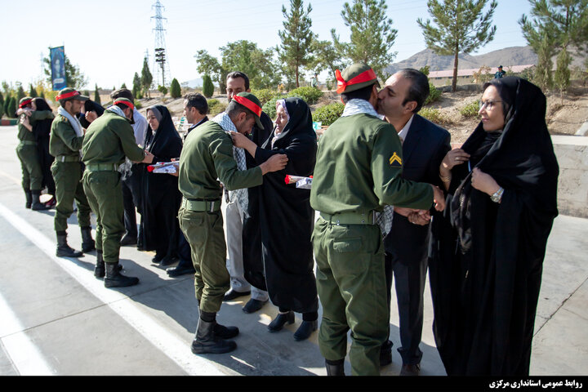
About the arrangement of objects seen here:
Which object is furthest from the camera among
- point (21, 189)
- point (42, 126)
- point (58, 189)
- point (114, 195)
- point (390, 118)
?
point (21, 189)

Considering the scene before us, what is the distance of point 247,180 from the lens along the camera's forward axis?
289cm

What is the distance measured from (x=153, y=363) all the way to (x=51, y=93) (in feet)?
148

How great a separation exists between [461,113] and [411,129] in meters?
13.8

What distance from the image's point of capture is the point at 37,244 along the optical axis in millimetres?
5656

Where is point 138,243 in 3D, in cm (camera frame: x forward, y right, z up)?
(541, -212, -65)

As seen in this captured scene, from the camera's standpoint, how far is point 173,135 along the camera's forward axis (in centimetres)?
474

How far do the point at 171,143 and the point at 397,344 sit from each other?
3296 millimetres

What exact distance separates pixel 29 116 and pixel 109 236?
466cm

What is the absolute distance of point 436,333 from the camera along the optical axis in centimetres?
259

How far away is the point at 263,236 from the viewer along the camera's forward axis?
3.34m

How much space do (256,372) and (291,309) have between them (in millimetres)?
670

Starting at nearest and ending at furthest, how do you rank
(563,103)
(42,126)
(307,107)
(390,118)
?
(390,118) < (307,107) < (42,126) < (563,103)

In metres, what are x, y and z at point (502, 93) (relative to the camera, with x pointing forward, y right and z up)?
(2.19, 1.15, 0.56)

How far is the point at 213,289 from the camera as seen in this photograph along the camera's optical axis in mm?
3055

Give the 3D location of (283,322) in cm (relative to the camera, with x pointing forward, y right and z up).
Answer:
(348, -9, -111)

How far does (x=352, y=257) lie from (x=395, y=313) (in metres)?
1.75

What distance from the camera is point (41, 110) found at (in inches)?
291

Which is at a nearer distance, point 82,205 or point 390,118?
point 390,118

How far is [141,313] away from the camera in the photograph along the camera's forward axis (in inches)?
147

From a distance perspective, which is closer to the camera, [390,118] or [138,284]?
[390,118]

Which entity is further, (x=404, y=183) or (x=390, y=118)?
(x=390, y=118)

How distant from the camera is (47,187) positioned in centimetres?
775
